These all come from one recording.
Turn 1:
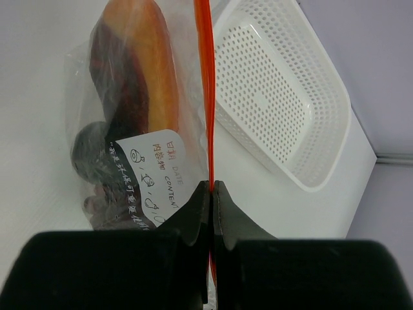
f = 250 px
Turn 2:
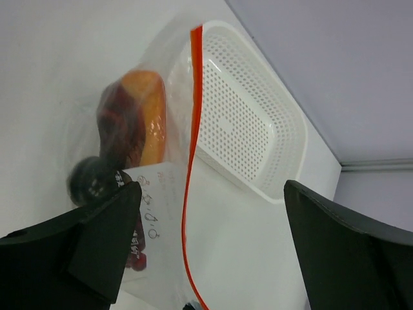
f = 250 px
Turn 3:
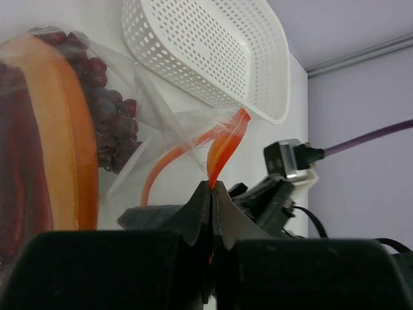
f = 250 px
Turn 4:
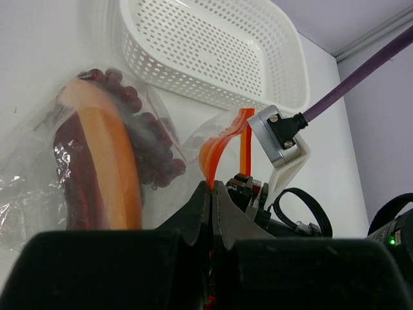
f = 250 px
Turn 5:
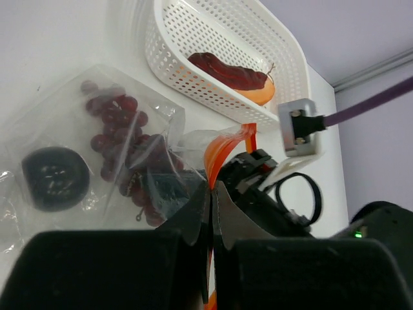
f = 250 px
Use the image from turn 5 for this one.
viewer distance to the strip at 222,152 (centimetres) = 13.9
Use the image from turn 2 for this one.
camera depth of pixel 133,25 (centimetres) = 43.5
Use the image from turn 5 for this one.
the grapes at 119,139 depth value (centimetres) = 31.7
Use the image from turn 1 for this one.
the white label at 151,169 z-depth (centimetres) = 17.6
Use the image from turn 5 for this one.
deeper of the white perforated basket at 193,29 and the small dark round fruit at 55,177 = white perforated basket
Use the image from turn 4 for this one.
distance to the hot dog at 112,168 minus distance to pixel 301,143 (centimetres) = 7.5
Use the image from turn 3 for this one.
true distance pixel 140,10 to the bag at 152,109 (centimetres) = 12.7
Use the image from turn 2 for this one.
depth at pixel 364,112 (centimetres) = 68.2
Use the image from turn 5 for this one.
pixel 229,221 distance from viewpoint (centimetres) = 8.6
